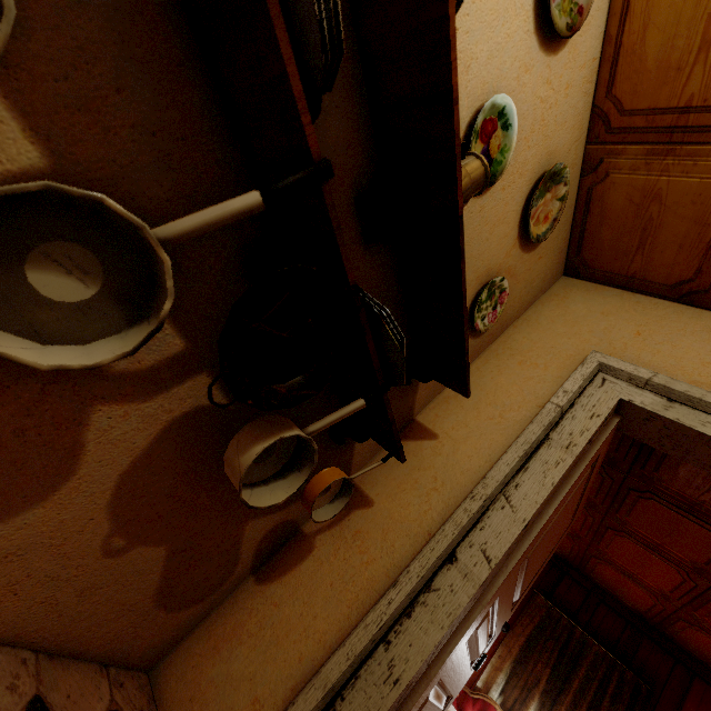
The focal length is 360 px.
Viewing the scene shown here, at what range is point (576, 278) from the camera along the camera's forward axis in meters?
2.30

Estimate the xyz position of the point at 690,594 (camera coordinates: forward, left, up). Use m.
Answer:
(3.28, -3.09, -2.21)

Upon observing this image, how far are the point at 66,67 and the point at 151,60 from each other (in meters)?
0.14

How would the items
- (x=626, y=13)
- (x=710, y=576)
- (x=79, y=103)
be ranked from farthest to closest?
1. (x=710, y=576)
2. (x=626, y=13)
3. (x=79, y=103)

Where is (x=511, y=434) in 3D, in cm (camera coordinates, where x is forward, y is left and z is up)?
(163, -72, -36)

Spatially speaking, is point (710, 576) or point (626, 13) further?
point (710, 576)

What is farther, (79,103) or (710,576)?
(710,576)

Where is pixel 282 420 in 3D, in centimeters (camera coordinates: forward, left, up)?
(96, 20, -18)

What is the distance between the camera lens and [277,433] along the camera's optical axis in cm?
89

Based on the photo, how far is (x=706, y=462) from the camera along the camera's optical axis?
4.93ft

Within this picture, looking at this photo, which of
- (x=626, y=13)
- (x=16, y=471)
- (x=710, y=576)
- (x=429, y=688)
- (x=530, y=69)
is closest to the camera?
(x=16, y=471)

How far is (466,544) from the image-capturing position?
135 cm

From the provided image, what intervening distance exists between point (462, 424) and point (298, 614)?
1047 millimetres

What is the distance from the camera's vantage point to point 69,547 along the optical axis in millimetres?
921

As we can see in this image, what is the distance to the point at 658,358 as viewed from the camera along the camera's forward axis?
1733 millimetres

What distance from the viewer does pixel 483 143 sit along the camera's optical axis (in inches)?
51.8

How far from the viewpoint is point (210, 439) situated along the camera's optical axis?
1070 mm

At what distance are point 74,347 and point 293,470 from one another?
0.63 metres

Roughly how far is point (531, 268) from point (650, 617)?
15.1ft

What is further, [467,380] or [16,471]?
[467,380]

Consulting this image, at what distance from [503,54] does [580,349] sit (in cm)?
138

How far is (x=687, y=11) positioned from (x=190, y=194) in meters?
1.97

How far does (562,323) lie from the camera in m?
2.05
